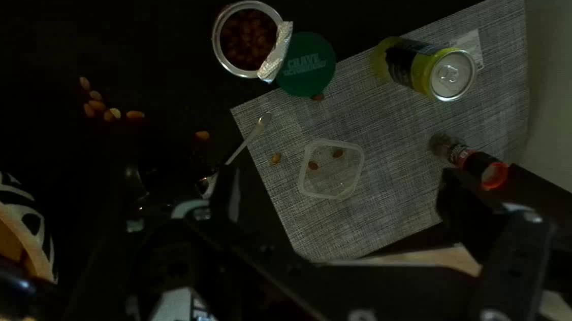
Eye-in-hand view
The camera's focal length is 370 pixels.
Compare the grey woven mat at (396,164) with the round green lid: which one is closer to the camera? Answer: the round green lid
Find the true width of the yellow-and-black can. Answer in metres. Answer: 0.057m
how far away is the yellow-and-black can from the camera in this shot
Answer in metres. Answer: 0.399m
